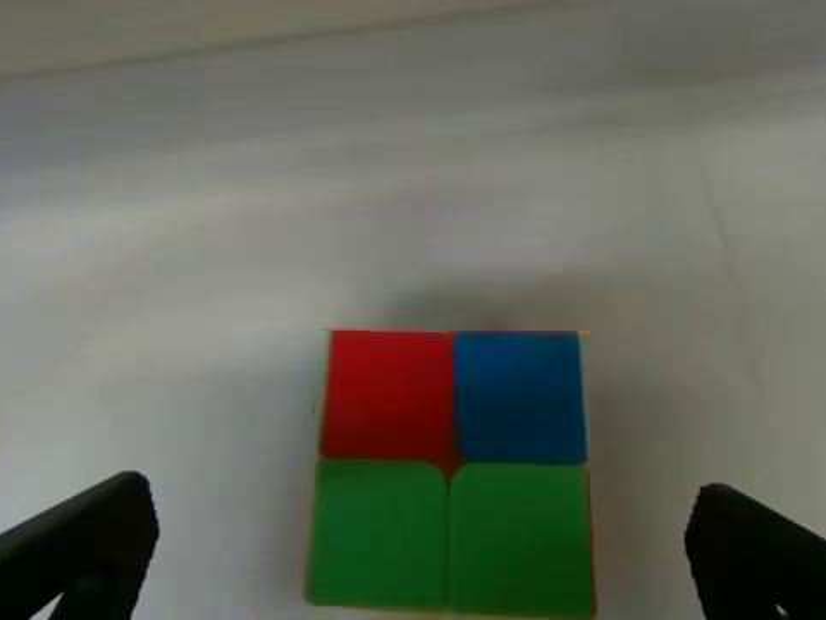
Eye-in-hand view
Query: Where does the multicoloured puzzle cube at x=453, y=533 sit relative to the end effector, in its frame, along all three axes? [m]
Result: Move 0.005 m to the right, 0.007 m down and 0.003 m back.
